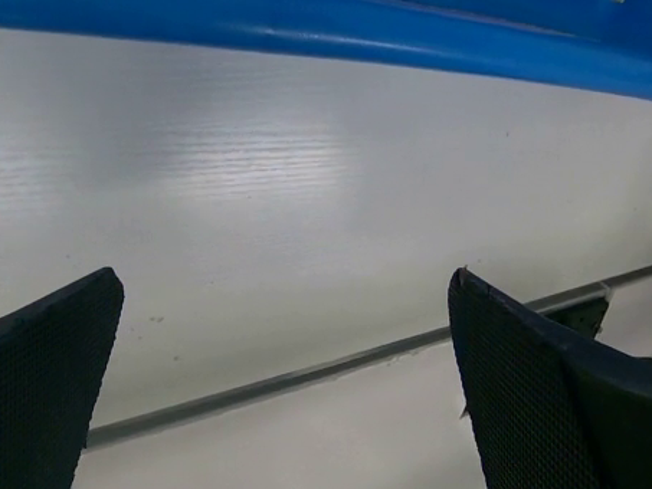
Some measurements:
From the spot at (187,422), how far is the spot at (456,318), in centimeters? Reply in plain English.
Answer: About 33.3 cm, straight-line.
Which is farther from the spot the photo was taken from, the spot at (187,422) or the spot at (307,448)? Reply in plain English.
Answer: The spot at (307,448) is the farther one.
The spot at (534,38) — depth, in centimeters? Reply in plain English.
Answer: It's roughly 21.7 cm from the lens.
I'd like to know which is nearer the camera: the spot at (645,59) or the spot at (494,157). Reply in plain English.
Answer: Looks like the spot at (645,59).
Between the spot at (38,315) and the spot at (494,157), what's the distance, in centimeters? Reply in plain English.
Answer: Close to 41.6 cm.
Guess how far the spot at (38,315) is from the lens. Measure in centimeters. Reply in plain English.
Answer: I'd say 10.6 cm.
